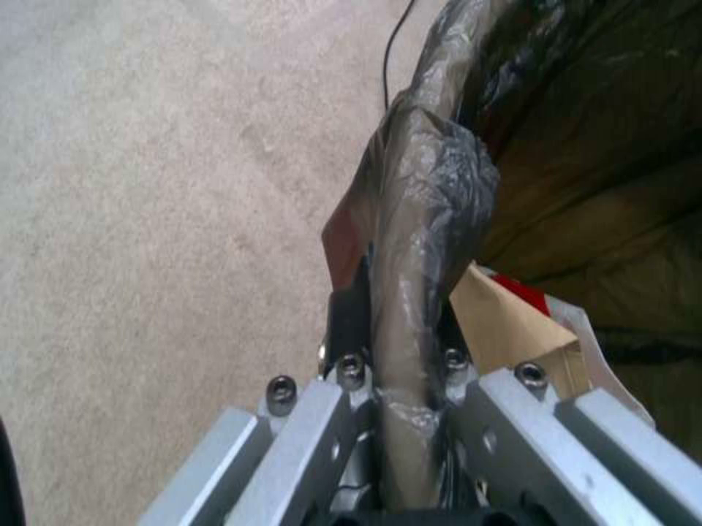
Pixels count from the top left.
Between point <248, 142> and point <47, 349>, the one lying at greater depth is point <248, 142>.
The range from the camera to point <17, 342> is 486 mm.
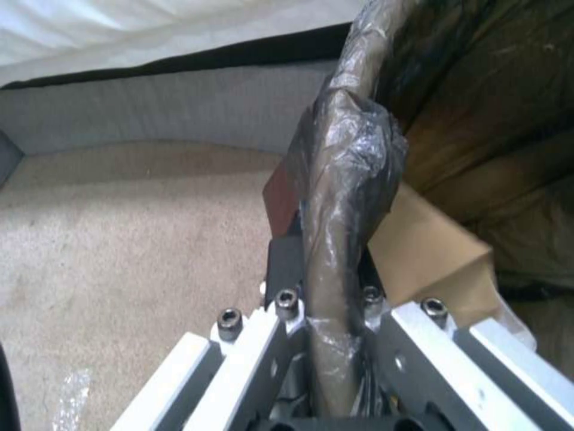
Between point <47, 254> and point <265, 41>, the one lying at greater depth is point <47, 254>.
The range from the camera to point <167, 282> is 556 mm.
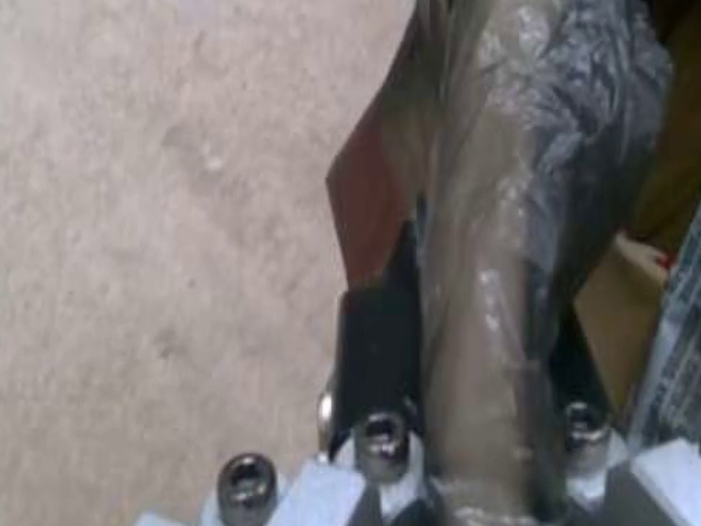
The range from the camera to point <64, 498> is 518 mm.
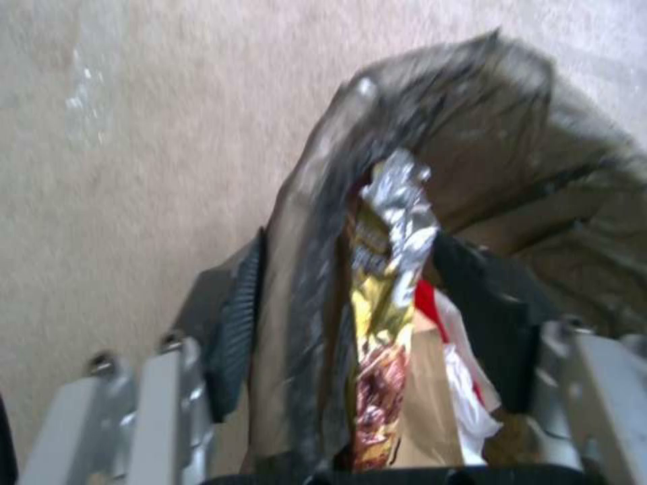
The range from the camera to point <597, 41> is 707 mm.
